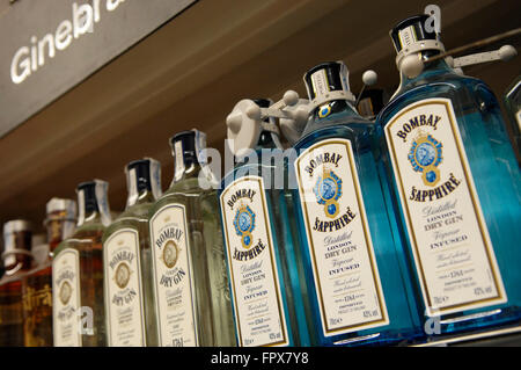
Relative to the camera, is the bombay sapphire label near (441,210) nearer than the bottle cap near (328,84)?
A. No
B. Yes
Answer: B. Yes
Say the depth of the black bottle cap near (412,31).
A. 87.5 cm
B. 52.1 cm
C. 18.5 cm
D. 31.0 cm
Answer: A. 87.5 cm
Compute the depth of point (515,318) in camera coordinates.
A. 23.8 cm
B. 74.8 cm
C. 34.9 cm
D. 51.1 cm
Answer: B. 74.8 cm
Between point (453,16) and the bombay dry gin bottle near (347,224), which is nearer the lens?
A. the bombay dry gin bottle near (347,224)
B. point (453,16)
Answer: A. the bombay dry gin bottle near (347,224)
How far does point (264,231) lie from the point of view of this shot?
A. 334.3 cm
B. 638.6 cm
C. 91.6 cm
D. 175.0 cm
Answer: C. 91.6 cm
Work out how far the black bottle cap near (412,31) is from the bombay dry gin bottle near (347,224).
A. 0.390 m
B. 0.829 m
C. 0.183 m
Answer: C. 0.183 m
